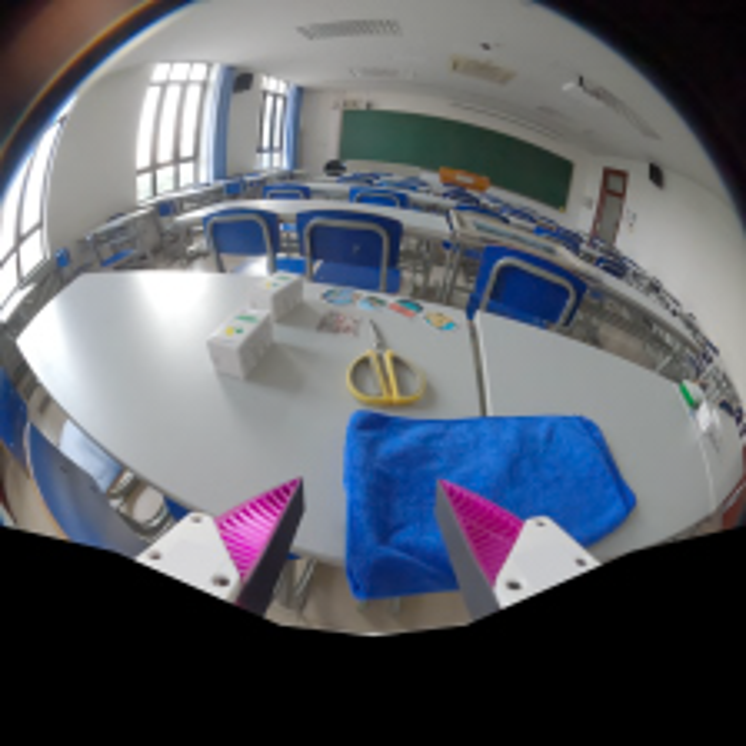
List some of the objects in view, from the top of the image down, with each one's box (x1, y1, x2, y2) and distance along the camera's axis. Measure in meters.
1. green chalkboard: [340, 110, 573, 210]; 4.672 m
2. blue chair: [350, 186, 410, 210]; 1.644 m
3. blue chair: [203, 206, 306, 273]; 0.945 m
4. blue chair: [296, 210, 403, 293]; 0.974 m
5. blue chair: [466, 246, 586, 330]; 0.831 m
6. white box: [250, 273, 303, 320]; 0.363 m
7. colorful sticker: [323, 286, 360, 306]; 0.448 m
8. colorful sticker: [390, 300, 423, 320]; 0.444 m
9. white box: [206, 310, 273, 380]; 0.267 m
10. colorful sticker: [423, 313, 456, 330]; 0.424 m
11. colorful sticker: [316, 313, 360, 336]; 0.393 m
12. yellow-handled scissors: [346, 320, 426, 406]; 0.328 m
13. blue towel: [343, 410, 636, 599]; 0.223 m

